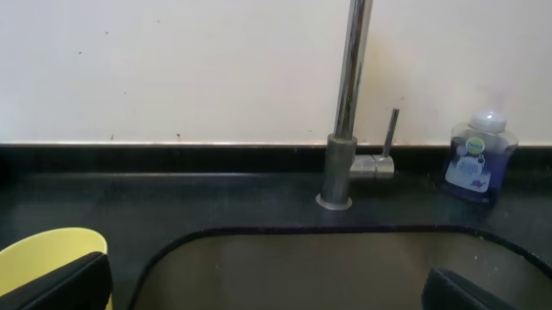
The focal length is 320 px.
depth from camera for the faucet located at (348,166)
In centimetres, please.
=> 40.6 centimetres.
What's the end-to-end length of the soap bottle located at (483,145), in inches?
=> 4.9 inches.
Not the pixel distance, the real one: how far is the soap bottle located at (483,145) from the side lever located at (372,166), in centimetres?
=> 15.4 centimetres.
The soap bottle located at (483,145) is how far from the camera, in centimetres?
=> 42.7 centimetres.
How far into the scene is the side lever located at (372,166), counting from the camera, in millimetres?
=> 421 millimetres.
